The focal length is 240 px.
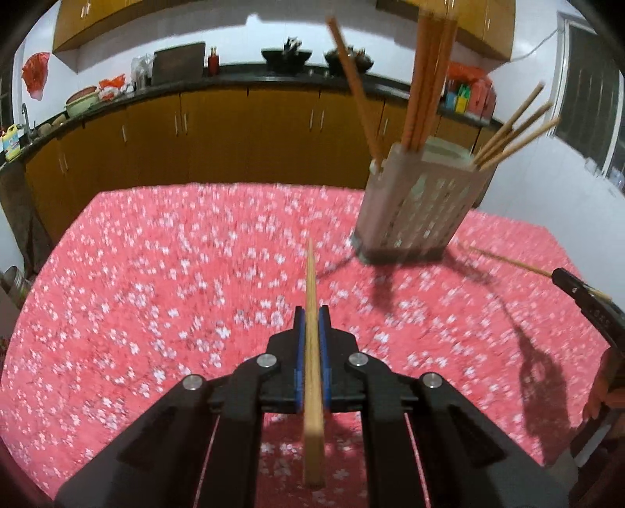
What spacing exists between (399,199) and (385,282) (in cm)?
9.8

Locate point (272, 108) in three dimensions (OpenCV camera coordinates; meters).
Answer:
(-0.208, -0.784, 1.104)

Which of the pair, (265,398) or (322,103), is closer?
(265,398)

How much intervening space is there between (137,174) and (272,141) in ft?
3.00

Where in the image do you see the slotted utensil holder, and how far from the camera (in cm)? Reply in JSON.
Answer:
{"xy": [414, 207], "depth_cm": 23.0}

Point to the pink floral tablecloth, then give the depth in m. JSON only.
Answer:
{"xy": [156, 274], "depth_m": 0.231}

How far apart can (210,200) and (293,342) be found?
12.37 inches

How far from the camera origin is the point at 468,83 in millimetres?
1265

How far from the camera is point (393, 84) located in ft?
4.89

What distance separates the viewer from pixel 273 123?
1.17 meters

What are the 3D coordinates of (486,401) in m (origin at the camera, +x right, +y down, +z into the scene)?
(0.178, 0.149, 0.161)

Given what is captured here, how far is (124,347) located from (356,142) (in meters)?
1.44

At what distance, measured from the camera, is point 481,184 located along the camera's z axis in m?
0.22

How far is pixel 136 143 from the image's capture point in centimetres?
105.4

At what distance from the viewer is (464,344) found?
21.1 cm

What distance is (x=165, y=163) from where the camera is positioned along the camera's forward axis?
1.20 m

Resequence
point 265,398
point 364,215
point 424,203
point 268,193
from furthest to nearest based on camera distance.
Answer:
point 268,193 → point 364,215 → point 424,203 → point 265,398

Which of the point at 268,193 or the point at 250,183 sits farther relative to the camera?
the point at 250,183

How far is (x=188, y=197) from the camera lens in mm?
340
